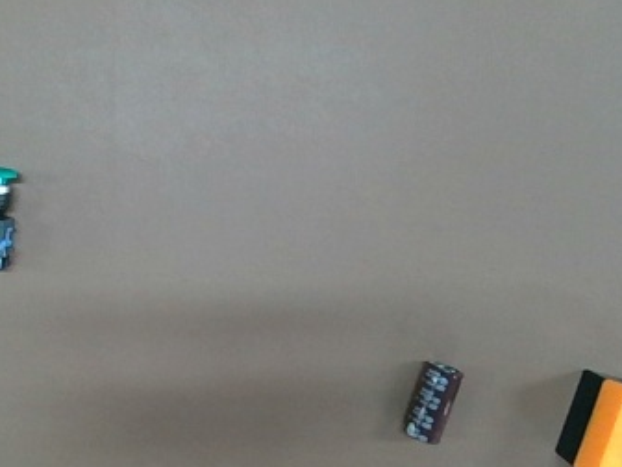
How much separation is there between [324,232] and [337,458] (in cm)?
19.1

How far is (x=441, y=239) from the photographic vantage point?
1.978 feet

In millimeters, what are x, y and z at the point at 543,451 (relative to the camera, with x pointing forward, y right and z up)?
(631, 194, -185)

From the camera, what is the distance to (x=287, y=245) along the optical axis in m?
0.584

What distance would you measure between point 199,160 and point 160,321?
0.134m

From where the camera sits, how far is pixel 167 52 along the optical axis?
1.831 ft

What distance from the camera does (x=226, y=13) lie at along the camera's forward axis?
0.563 meters

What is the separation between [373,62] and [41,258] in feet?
1.008

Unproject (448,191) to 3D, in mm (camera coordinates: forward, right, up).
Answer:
(601, 109, 33)

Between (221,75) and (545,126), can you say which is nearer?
(221,75)

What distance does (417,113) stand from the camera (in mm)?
592

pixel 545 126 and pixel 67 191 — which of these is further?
pixel 545 126

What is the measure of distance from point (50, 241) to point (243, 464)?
244mm

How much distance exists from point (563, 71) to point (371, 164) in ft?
0.553

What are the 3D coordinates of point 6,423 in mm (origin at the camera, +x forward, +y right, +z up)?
(560, -252, -158)

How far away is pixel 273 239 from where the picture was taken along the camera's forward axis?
0.582 metres

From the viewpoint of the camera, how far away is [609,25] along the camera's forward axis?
1.997ft

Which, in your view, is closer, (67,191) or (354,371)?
(67,191)

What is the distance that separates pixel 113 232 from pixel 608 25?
425 mm

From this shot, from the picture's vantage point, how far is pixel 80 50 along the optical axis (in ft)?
1.797

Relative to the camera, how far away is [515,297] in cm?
61.6
